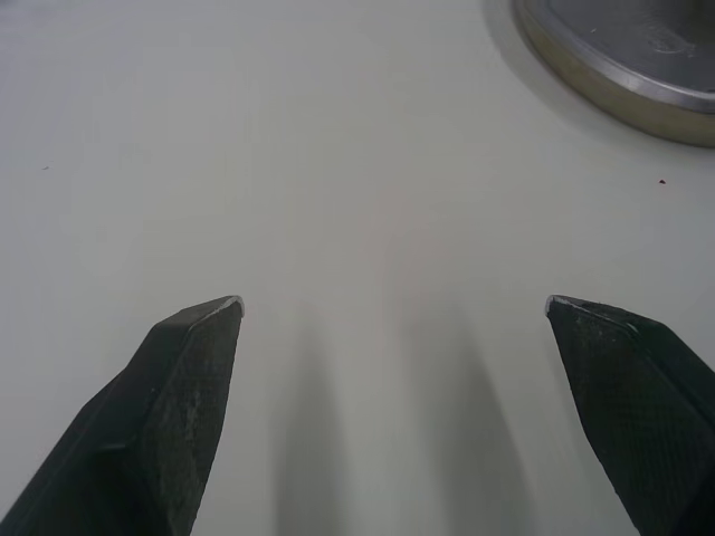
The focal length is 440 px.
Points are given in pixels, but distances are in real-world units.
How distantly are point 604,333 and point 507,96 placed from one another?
0.154 m

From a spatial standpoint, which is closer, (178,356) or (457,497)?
(178,356)

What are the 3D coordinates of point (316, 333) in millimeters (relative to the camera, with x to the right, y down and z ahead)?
(-15, 22, 149)

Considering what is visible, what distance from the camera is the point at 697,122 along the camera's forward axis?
0.165 metres

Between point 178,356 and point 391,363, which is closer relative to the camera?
point 178,356

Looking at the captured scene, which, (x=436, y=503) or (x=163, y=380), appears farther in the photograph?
(x=436, y=503)

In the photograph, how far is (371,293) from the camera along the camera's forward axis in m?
0.155

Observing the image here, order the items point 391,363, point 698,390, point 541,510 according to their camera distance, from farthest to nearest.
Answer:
point 391,363, point 541,510, point 698,390

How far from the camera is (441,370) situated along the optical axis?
0.454 ft

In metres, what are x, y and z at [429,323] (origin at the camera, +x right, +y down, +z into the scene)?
(0.023, 0.019, 0.147)

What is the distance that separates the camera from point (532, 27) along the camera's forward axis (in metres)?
0.195

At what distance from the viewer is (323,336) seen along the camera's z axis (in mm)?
148

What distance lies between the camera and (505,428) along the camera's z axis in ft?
0.416

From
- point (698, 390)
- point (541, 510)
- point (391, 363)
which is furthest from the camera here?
point (391, 363)

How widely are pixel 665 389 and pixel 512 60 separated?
0.194 metres

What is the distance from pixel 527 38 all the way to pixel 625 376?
0.187 metres

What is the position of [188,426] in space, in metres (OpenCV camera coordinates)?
(-0.027, 0.025, 0.068)

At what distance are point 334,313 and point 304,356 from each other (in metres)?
0.018

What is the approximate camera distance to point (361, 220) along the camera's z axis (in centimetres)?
17.1

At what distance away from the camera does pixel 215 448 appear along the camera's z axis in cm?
8.1

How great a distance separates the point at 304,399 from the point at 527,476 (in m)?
0.068

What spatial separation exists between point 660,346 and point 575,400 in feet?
0.085

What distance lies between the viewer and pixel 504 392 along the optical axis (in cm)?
13.2
